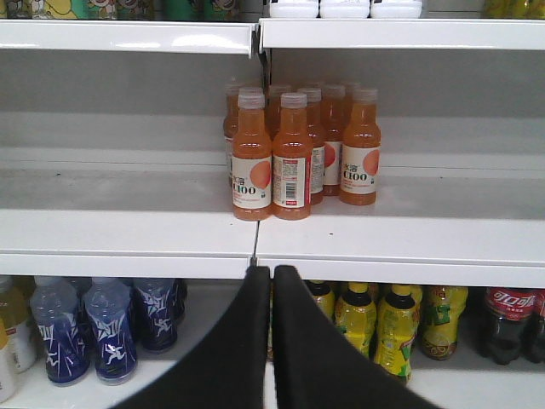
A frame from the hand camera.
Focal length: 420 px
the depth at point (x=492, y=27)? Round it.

44 cm.

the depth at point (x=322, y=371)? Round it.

7 cm.

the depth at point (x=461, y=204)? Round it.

73 cm.

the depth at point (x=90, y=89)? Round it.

84 cm.

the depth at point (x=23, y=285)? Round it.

76 cm.

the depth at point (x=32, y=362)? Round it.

76 cm.

